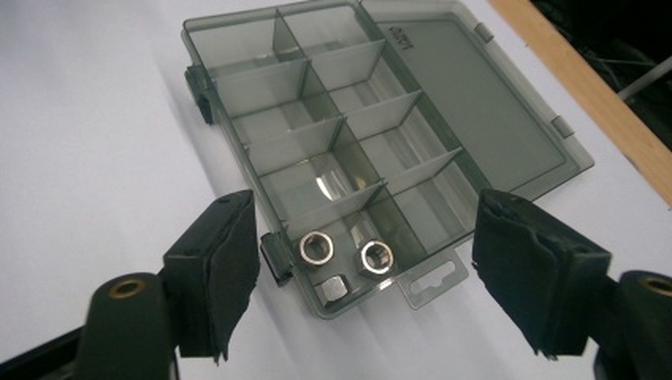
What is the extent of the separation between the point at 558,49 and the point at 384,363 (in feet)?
1.238

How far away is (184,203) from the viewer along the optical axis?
0.678 feet

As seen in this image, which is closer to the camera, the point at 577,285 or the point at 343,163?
the point at 577,285

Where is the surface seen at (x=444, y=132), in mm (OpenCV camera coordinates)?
(72, -38, 226)

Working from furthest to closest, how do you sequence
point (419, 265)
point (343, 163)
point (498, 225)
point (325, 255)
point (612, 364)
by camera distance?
1. point (343, 163)
2. point (325, 255)
3. point (419, 265)
4. point (498, 225)
5. point (612, 364)

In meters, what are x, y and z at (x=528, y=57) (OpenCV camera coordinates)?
(0.195, -0.134, 0.346)

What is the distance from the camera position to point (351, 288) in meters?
0.196

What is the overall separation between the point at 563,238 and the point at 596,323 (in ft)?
0.055

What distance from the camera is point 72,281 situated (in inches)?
6.93

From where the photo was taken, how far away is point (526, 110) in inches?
11.82

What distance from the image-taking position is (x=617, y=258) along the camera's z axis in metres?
0.265

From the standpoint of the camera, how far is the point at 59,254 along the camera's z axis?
0.180 metres

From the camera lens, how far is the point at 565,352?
2.77 inches

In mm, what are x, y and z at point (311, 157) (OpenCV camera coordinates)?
(-17, -22, 238)

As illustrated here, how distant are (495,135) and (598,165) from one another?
0.352 feet

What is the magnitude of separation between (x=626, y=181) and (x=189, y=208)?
361 mm

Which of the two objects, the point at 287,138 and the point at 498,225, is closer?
the point at 498,225

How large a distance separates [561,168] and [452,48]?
5.56 inches

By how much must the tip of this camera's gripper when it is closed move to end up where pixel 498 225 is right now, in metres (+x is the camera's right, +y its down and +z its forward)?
(0.032, 0.002, -0.026)

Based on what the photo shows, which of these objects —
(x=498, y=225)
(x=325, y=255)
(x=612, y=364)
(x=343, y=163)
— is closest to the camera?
(x=612, y=364)

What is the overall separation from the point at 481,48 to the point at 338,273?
255 mm

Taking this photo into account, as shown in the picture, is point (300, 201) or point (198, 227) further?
point (300, 201)

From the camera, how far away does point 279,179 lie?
0.742 ft

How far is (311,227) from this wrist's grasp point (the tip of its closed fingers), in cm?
9.8

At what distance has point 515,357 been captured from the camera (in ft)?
0.705

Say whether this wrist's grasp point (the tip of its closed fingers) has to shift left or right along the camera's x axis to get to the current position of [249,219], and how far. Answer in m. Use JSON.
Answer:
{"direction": "left", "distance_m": 0.031}

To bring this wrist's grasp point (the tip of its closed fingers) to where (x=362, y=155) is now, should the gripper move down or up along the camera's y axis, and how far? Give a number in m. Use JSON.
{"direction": "up", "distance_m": 0.027}
